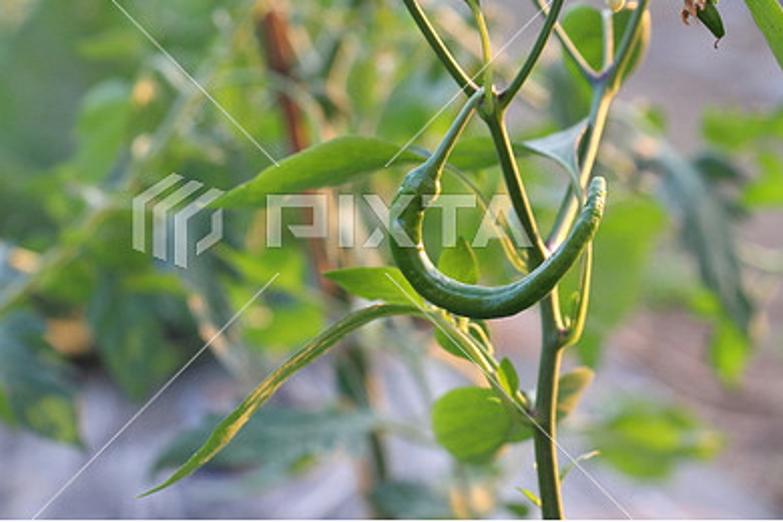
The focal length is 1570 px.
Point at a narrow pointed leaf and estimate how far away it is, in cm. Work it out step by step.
Position in the image: (276, 384)
Edge pixels: (141, 494), (406, 306)
Apparent size = sqrt((406 - 141)**2 + (494 - 306)**2) = 325 px
Real size ~ 9.2 cm
Distance = focal length * real size / apparent size = 1570 * 9.2 / 325 = 44.4 cm
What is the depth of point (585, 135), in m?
0.51
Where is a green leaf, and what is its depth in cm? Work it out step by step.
Position in the image: (344, 167)
Edge pixels: (211, 205), (490, 141)
Apparent size = sqrt((490 - 211)**2 + (205 - 141)**2) = 286 px
Real size ~ 8.8 cm
Distance = focal length * real size / apparent size = 1570 * 8.8 / 286 = 48.3 cm
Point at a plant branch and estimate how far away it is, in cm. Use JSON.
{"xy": [551, 13], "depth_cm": 42.0}
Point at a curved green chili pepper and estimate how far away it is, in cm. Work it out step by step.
Position in the image: (464, 292)
Edge pixels: (392, 215), (567, 272)
Apparent size = sqrt((567 - 392)**2 + (272 - 215)**2) = 184 px
Real size ~ 4.7 cm
Distance = focal length * real size / apparent size = 1570 * 4.7 / 184 = 40.1 cm
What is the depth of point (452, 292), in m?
0.41
